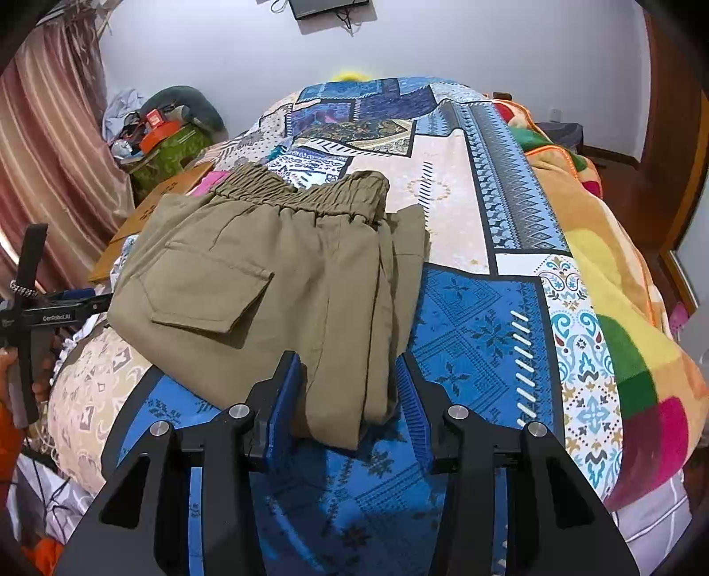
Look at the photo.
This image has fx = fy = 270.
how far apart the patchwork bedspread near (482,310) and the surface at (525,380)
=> Looks like 59 mm.
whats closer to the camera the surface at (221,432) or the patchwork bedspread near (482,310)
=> The nearer one is the surface at (221,432).
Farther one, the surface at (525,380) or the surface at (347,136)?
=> The surface at (347,136), it's more distant.
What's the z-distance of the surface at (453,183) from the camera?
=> Roughly 305 mm.
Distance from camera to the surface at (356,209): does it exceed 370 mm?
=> no
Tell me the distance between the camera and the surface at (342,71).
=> Estimated at 1135 mm.
